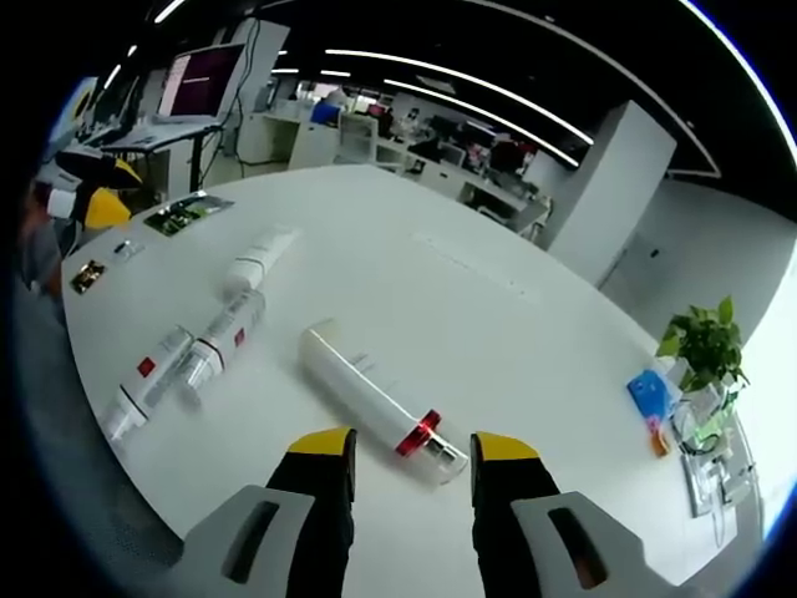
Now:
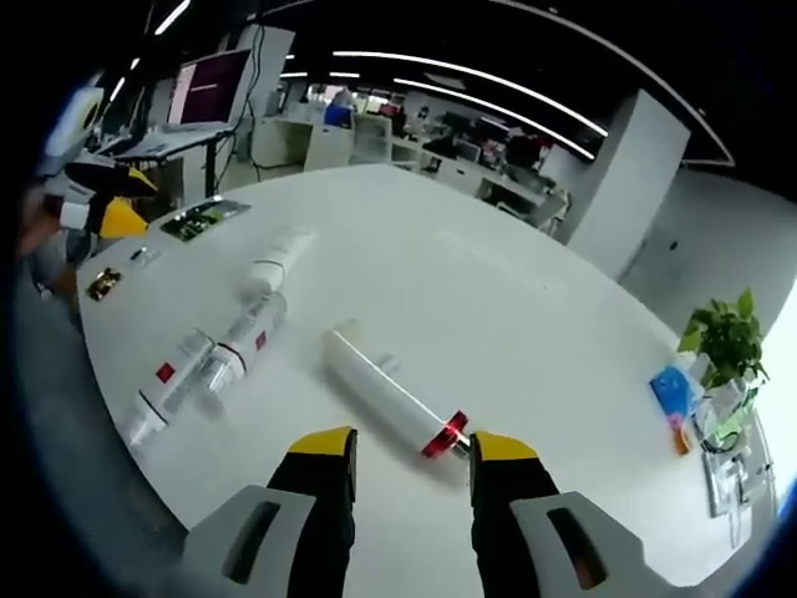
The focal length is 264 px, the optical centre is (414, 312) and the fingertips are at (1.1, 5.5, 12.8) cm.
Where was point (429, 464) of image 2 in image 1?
[402, 461]
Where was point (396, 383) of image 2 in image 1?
[371, 381]
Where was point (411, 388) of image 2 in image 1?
[385, 386]
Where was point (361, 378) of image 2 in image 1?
[337, 376]
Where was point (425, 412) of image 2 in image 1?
[399, 411]
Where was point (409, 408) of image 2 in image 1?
[383, 406]
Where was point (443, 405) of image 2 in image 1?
[417, 404]
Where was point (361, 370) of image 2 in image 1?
[337, 369]
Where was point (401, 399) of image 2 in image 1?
[376, 397]
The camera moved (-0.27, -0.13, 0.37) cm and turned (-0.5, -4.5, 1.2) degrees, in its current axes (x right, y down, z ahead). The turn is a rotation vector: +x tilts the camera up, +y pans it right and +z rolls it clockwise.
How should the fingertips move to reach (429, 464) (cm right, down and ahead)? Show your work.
Match in image 1: (402, 461)
Lens distortion: too large to triangulate
Depth ≈ 18.4 cm
Right of the camera ≈ 1.1 cm
Down from the camera ≈ 12.0 cm
From the fingertips = (right, down, depth) - fingertips = (1.1, 12.0, 18.4) - (1.1, 5.5, 12.8) = (0.0, 6.5, 5.6) cm
Would closing now pinch that exact spot? no
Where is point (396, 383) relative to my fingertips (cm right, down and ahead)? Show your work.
Match in image 1: (371, 381)
Lens distortion: small
With the camera's turn undone = (371, 381) rotated by (0.5, 4.5, -1.2) degrees = (394, 379)
Shift in y = 379 - 383 = -4 px, too small to triangulate
Depth ≈ 18.8 cm
Right of the camera = (x - centre x) × depth / focal length = (396 - 414) × 18.8 / 264 = -1.3 cm
Down from the camera = (y - centre y) × depth / focal length = (383 - 312) × 18.8 / 264 = 5.1 cm
From the fingertips = (right, down, depth) - fingertips = (-1.3, 5.1, 18.8) - (1.1, 5.5, 12.8) = (-2.4, -0.4, 6.0) cm
Would closing now pinch that exact spot? no
